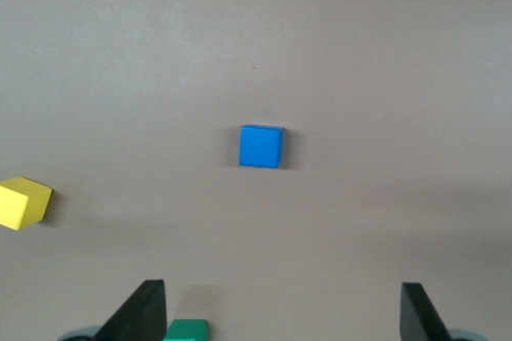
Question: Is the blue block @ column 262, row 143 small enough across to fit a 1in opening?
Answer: no

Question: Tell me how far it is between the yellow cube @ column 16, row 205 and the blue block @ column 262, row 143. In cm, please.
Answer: roughly 32.8cm

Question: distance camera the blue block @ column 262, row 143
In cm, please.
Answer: I'd estimate 50.0cm.

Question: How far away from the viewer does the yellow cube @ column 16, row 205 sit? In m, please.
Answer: Approximately 0.509m.

